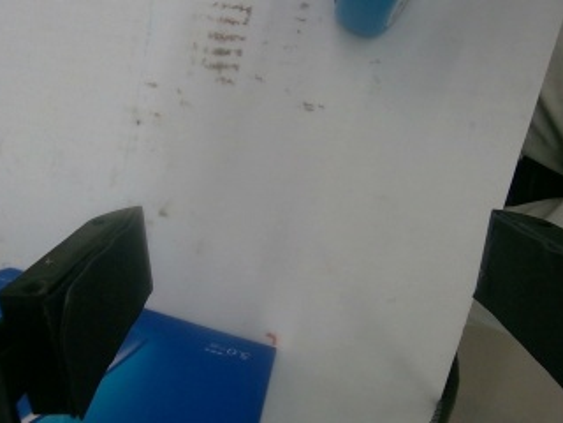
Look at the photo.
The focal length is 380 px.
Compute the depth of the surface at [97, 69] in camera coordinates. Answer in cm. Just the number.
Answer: 30.4
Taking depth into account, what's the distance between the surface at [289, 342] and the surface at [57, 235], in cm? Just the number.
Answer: 21.7
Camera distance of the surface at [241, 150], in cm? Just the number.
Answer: 30.1
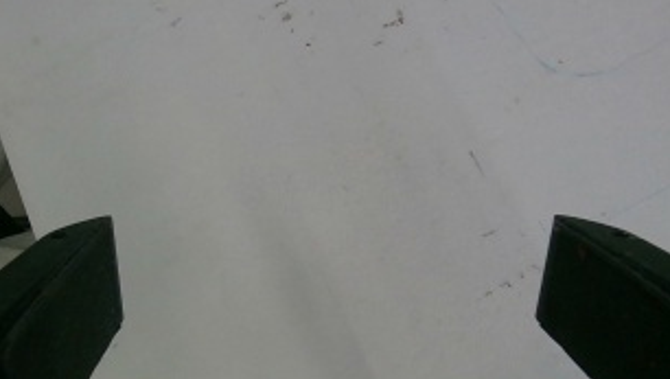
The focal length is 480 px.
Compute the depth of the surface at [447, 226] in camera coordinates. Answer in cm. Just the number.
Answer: 26.2
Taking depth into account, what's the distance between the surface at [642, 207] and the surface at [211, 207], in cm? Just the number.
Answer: 23.2
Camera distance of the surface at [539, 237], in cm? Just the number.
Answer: 26.4
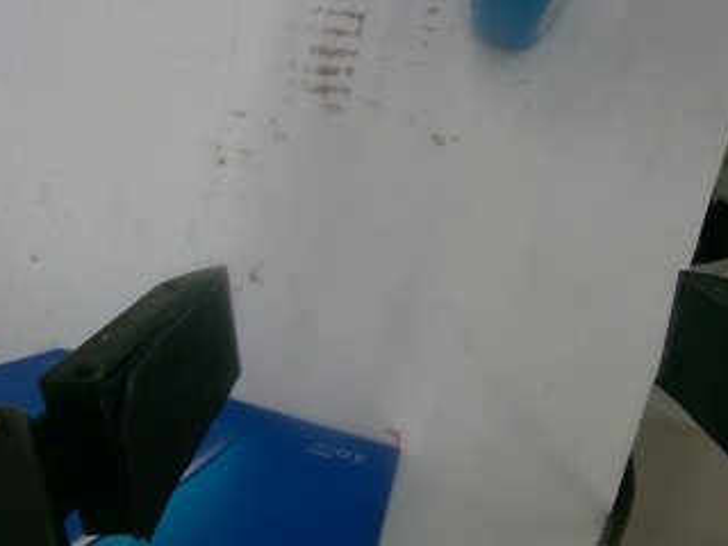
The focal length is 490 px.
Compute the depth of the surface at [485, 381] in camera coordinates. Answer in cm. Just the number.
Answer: 30.3
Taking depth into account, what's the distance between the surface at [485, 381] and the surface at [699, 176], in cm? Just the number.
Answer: 17.4
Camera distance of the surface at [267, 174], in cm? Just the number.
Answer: 31.4
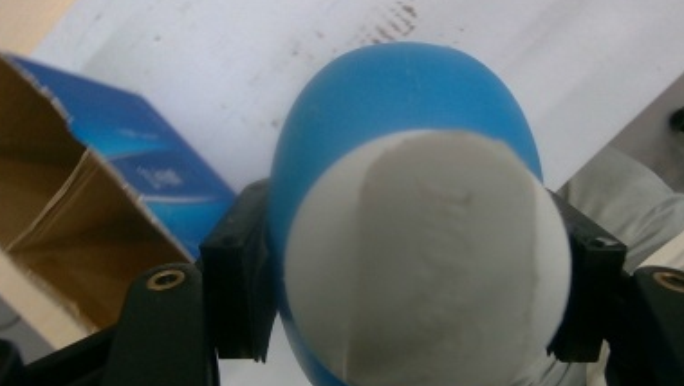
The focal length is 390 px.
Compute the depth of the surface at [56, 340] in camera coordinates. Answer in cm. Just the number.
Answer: 48.2
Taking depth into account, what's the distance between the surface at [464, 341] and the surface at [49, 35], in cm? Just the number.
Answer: 53.7
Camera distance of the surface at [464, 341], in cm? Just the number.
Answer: 6.6
